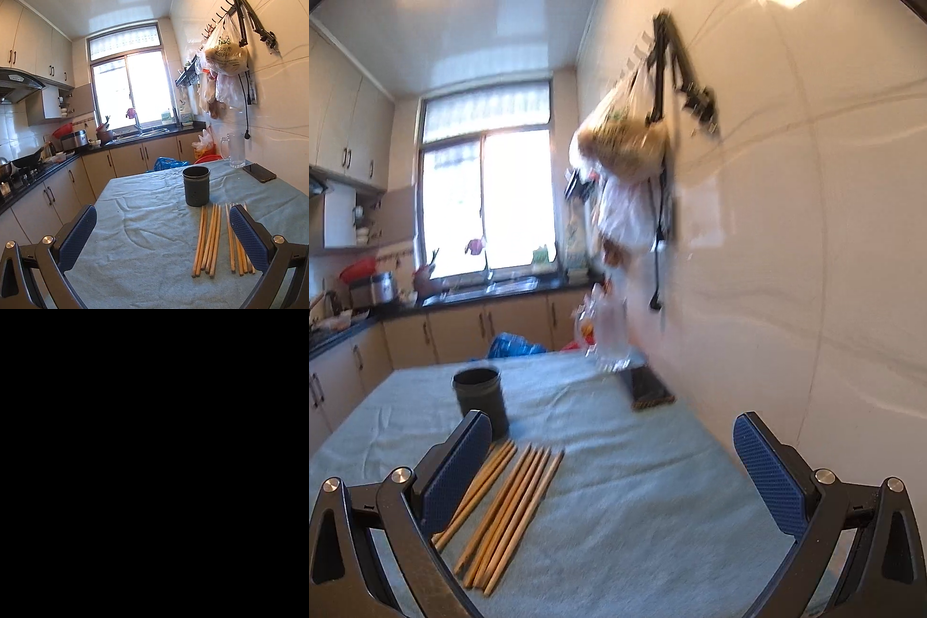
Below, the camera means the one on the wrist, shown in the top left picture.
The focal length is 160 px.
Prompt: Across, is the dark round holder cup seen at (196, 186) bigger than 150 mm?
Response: Nope

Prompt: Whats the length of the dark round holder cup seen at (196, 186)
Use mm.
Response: Roughly 126 mm

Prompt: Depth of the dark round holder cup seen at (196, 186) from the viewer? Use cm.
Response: Roughly 42.3 cm

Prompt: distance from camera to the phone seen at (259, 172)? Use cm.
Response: Roughly 54.5 cm

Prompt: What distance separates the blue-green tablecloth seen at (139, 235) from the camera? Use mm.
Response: Roughly 358 mm

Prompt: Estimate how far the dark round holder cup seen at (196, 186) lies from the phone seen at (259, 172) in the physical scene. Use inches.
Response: Roughly 12.6 in

